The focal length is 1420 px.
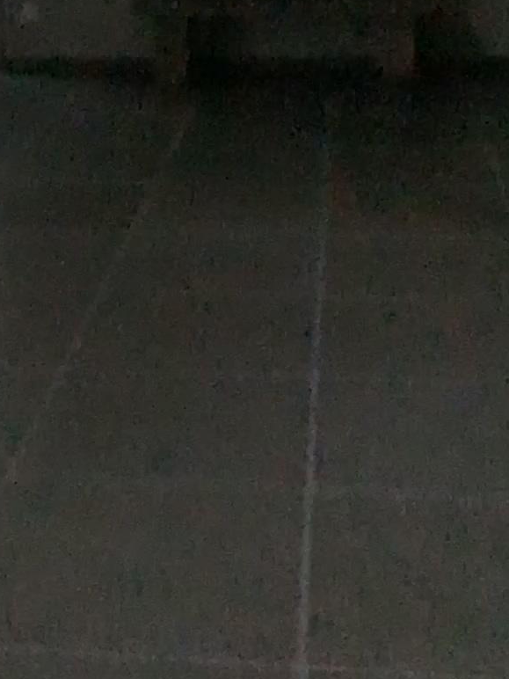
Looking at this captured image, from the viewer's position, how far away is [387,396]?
365 centimetres

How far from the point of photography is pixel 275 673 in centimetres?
250

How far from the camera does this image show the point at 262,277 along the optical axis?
4.53 metres

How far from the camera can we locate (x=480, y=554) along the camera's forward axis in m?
2.90

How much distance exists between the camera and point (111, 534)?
2.97 m

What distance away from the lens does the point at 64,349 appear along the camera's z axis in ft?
12.9

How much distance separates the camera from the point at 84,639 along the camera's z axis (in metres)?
2.59

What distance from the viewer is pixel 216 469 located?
10.7 feet

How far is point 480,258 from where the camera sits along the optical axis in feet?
15.5
